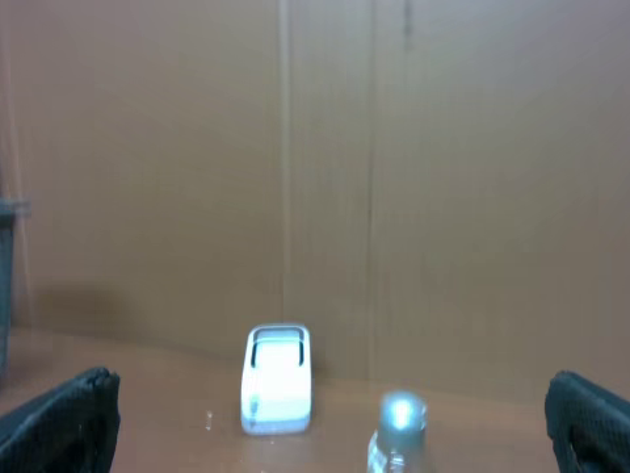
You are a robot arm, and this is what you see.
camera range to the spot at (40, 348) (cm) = 83
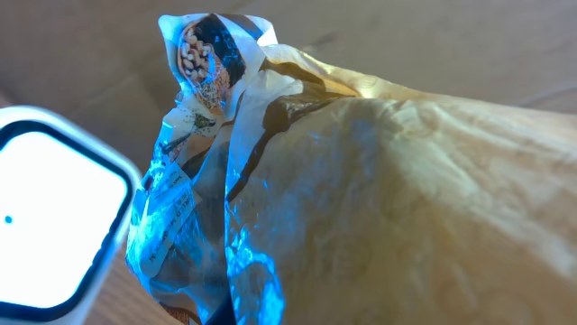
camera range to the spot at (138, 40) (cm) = 20
